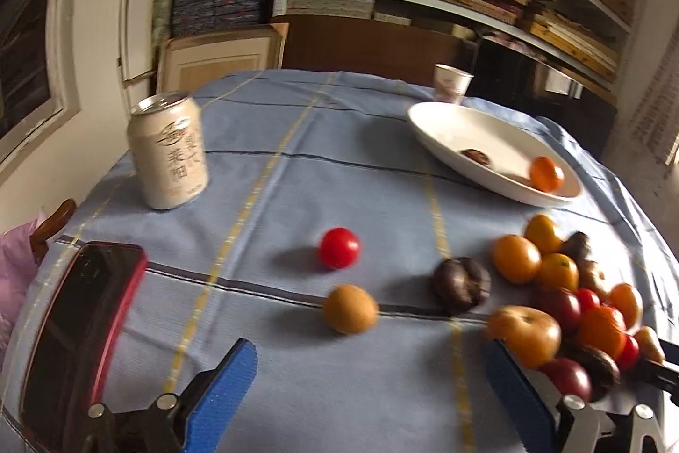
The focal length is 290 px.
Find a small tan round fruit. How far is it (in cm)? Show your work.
Position in the image: (349, 310)
Edge pixels: (331, 291), (368, 329)
Apparent span = √((368 - 331)² + (329 - 291)²) = 53 px
True span ≈ 2.8 cm
Distance = focal length · true span / apparent span = 290 · 2.8 / 53 = 15.3 cm
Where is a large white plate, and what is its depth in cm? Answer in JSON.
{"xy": [447, 129], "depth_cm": 38.4}
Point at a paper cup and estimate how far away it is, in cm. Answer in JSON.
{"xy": [450, 82], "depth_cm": 45.3}
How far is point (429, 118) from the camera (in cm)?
36.7
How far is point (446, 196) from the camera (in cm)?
26.9
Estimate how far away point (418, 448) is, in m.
0.12
